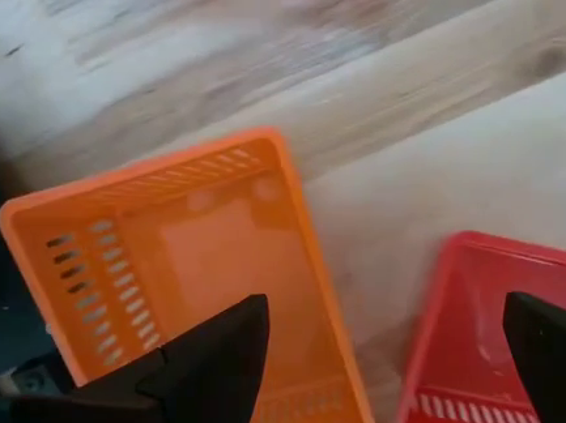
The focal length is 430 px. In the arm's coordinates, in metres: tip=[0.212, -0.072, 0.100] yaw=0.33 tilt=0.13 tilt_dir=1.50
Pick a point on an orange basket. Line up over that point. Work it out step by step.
Orange basket: pixel (174, 261)
Spot straight below the gripper: (356, 223)
Error right in the image ≈ -0.099 m
Error up in the image ≈ -0.019 m
Image right, in the arm's axes = (cos(yaw), sin(yaw)) = (cos(0.33), sin(0.33)) = (0.946, 0.324)
Image up, in the arm's axes = (-sin(yaw), cos(yaw)) = (-0.324, 0.946)
Move = error right × image right + error up × image up = -0.099 × (0.946, 0.324) + (-0.019) × (-0.324, 0.946) = (-0.087, -0.050) m
Target = tip + move = (0.212, -0.072) + (-0.087, -0.050) = (0.125, -0.122) m
Distance to move = √((-0.087)² + (-0.050)²) = 0.100 m
Already lined up (within 0.02 m)? 0.100 ≥ 0.02, so no
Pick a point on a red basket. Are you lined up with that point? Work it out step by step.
Red basket: pixel (477, 337)
Spot straight below the gripper: (356, 223)
Error right in the image ≈ 0.070 m
Error up in the image ≈ -0.068 m
Image right, in the arm's axes = (cos(yaw), sin(yaw)) = (cos(0.33), sin(0.33)) = (0.946, 0.324)
Image up, in the arm's axes = (-sin(yaw), cos(yaw)) = (-0.324, 0.946)
Move = error right × image right + error up × image up = 0.070 × (0.946, 0.324) + (-0.068) × (-0.324, 0.946) = (0.088, -0.042) m
Target = tip + move = (0.212, -0.072) + (0.088, -0.042) = (0.300, -0.114) m
Distance to move = √(0.088² + (-0.042)²) = 0.098 m
Lined up (within 0.02 m)? 0.098 ≥ 0.02, so no
